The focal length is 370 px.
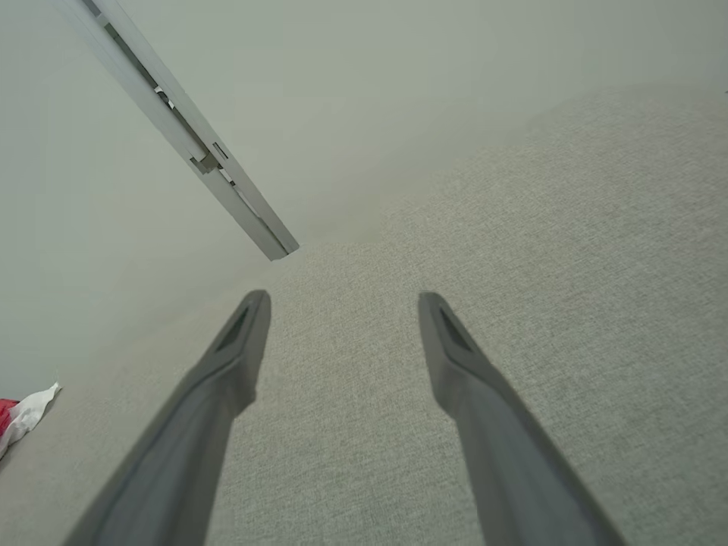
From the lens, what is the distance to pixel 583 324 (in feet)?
0.691

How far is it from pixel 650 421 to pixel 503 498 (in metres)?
0.143

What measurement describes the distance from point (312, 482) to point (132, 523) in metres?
0.185

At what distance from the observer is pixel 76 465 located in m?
0.340

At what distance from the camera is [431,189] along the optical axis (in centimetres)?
41.3

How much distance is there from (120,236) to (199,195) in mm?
197

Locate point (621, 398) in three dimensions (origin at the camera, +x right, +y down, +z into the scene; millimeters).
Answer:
(116, 57, 177)

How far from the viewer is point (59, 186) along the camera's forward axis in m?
0.653

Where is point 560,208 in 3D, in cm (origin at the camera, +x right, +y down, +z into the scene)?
(14.4, -4.7, 28.6)

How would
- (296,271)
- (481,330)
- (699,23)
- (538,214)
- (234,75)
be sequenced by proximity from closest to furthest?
(481,330)
(538,214)
(296,271)
(234,75)
(699,23)

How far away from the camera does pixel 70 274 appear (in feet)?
2.463

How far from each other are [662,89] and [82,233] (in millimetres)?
926

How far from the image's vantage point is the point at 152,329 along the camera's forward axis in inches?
33.63

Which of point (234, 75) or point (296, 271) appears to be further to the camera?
point (234, 75)

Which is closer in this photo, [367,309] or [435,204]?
[367,309]

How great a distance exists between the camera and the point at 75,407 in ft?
1.465

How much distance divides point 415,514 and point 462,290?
5.65 inches

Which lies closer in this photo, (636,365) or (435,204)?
(636,365)

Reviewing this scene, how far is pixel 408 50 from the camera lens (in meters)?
0.628

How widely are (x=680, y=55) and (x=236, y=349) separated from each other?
949mm

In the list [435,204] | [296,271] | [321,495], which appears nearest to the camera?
[321,495]

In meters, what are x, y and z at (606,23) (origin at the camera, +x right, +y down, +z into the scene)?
(0.411, -0.423, 0.649)

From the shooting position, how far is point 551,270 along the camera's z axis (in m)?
0.247
